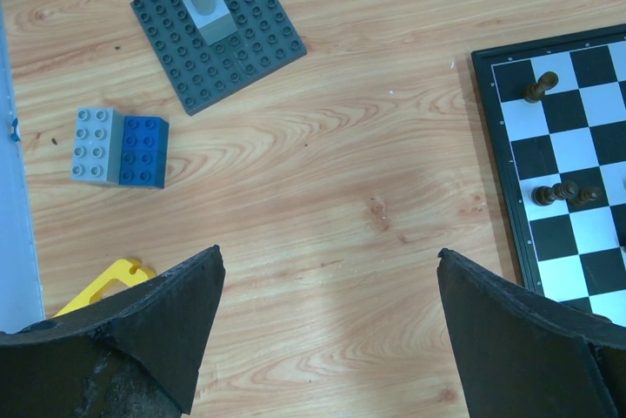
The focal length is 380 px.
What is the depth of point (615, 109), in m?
0.328
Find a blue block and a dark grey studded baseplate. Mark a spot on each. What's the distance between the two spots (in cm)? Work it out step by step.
Blue block: pixel (146, 128), depth ≈ 33.7 cm
Dark grey studded baseplate: pixel (210, 70), depth ≈ 35.4 cm
Offset across the image ≈ 7.9 cm
Depth offset = 35.4 − 33.7 = 1.7 cm
Straight-line distance = √(offset across the image² + depth offset²) = √(7.9² + 1.7²) = 8.1 cm
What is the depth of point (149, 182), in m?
0.334
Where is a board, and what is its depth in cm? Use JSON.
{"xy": [599, 135], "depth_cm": 32.6}
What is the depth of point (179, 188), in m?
0.353
